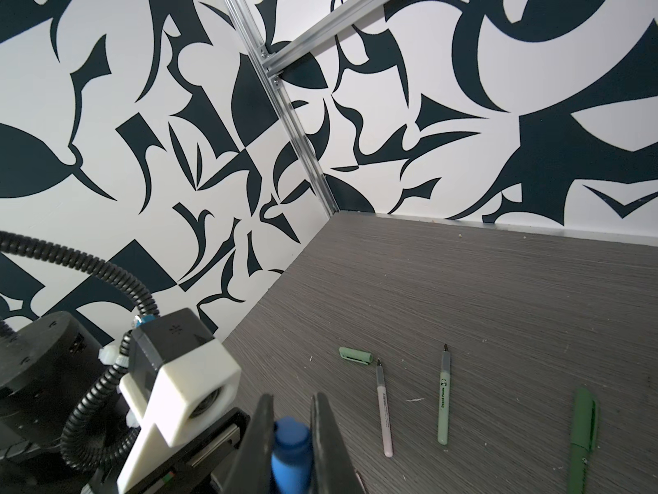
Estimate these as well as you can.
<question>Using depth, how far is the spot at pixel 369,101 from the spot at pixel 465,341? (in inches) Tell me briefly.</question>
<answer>17.7 inches or so.</answer>
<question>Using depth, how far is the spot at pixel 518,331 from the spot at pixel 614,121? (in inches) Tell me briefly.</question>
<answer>10.8 inches or so.</answer>
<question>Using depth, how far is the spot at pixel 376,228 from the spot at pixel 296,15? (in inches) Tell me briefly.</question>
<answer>17.8 inches or so.</answer>
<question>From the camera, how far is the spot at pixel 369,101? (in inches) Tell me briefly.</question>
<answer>Roughly 23.1 inches.</answer>
